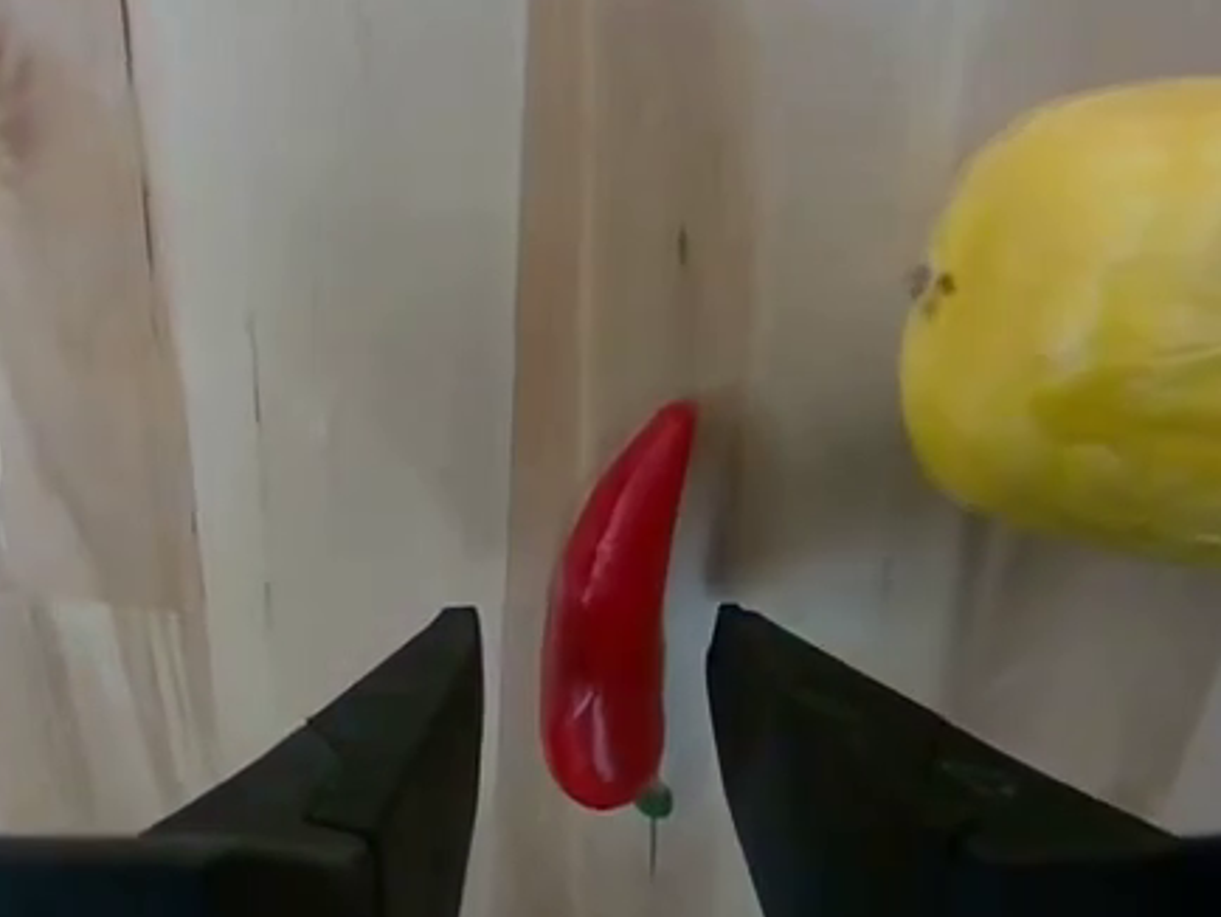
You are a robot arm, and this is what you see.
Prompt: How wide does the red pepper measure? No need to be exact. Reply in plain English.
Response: About 14mm.

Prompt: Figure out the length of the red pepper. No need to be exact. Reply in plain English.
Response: I'd say 48mm.

